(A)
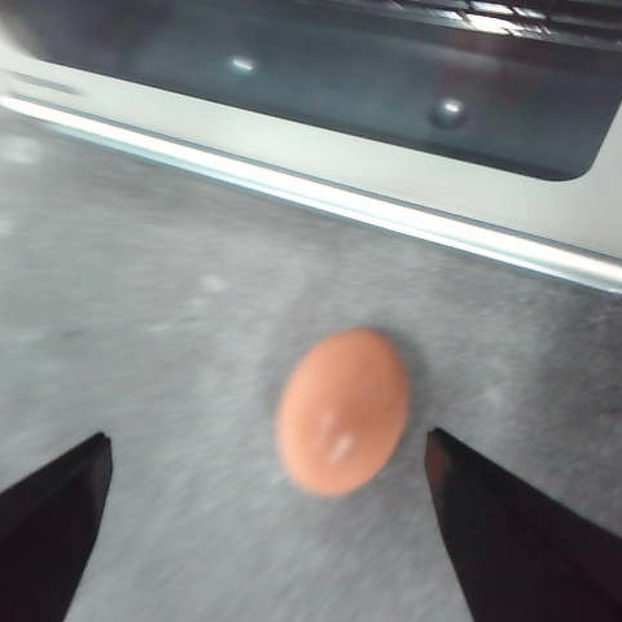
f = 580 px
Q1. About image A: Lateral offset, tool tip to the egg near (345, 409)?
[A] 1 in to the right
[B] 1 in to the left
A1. A

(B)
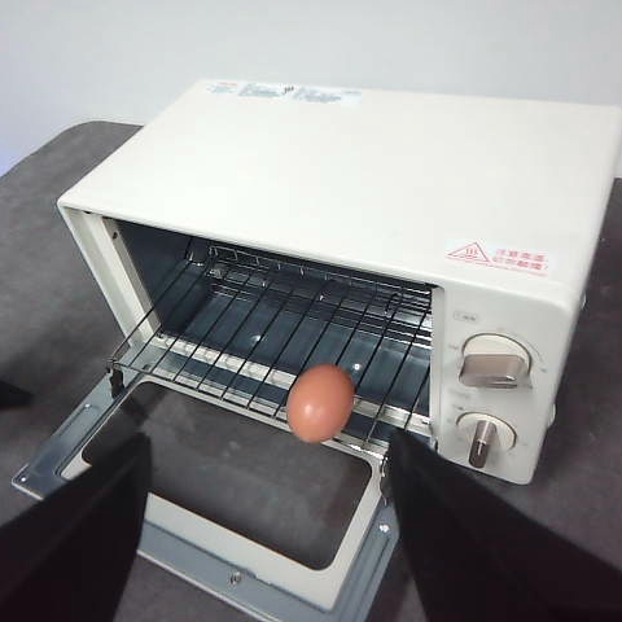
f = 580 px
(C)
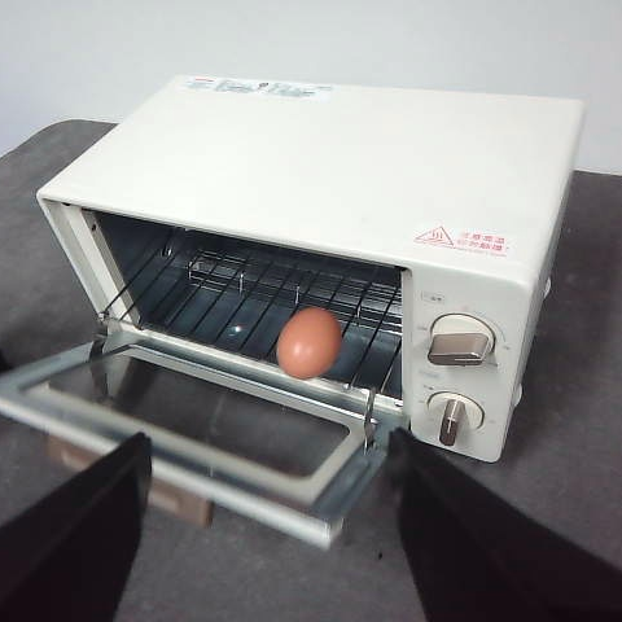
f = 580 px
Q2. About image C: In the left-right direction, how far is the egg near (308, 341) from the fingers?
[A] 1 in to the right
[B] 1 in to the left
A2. A

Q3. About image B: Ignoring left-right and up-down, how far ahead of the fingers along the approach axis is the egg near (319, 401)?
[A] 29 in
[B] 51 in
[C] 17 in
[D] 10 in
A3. D

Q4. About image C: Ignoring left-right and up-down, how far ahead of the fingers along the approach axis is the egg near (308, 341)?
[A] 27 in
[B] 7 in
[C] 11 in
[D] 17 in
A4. C

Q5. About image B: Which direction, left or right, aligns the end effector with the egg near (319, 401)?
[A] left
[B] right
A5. B

